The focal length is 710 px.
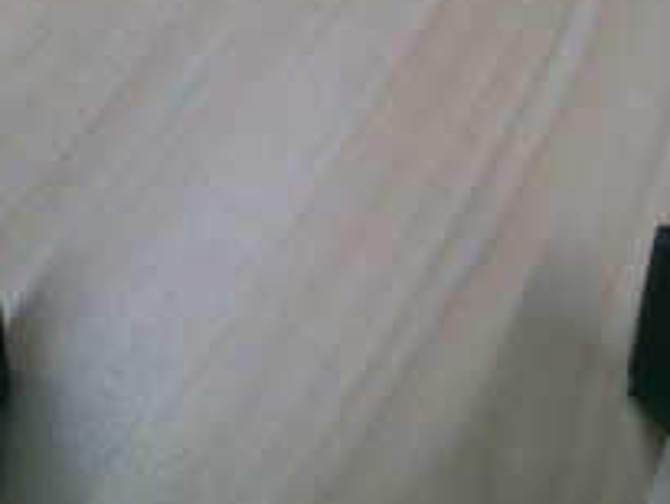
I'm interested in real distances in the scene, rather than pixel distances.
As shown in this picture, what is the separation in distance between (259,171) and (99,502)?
0.056 meters

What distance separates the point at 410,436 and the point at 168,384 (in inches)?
1.38

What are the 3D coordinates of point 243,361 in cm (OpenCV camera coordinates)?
(-1.4, 1.6, 10.5)

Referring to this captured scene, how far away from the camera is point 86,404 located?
9.9 centimetres

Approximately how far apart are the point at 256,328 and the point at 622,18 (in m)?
0.094

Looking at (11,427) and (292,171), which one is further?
(292,171)

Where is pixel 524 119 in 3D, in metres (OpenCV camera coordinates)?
(0.033, -0.023, 0.129)

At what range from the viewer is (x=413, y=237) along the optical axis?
0.382ft

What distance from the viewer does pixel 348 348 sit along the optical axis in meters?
0.107

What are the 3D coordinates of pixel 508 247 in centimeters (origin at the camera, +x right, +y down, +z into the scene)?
(2.7, -0.1, 11.8)

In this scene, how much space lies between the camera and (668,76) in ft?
0.448

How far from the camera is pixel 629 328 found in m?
0.114

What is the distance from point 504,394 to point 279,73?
0.066 meters

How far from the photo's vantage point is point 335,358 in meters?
0.106

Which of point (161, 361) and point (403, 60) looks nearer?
point (161, 361)

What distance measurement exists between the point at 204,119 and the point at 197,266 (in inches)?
1.09

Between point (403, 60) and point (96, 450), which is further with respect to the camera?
point (403, 60)

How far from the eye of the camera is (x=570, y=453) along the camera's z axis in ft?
0.345

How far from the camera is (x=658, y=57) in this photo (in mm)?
138

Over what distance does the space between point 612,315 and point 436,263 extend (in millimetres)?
27

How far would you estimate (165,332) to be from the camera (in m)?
0.105
